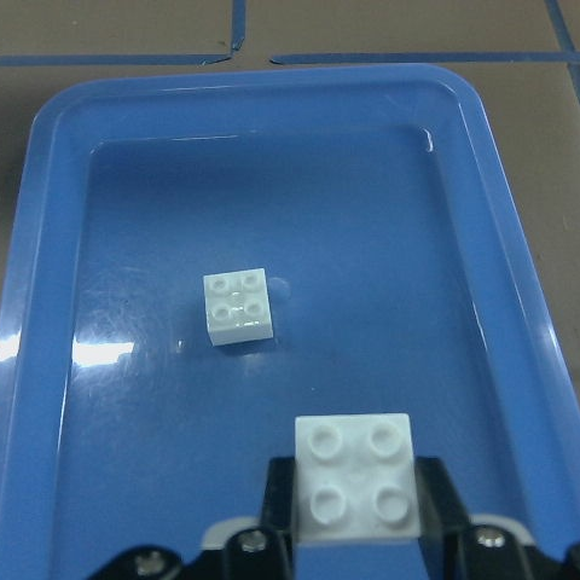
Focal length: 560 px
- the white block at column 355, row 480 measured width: 3.0 centimeters
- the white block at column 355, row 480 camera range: 14.4 centimeters
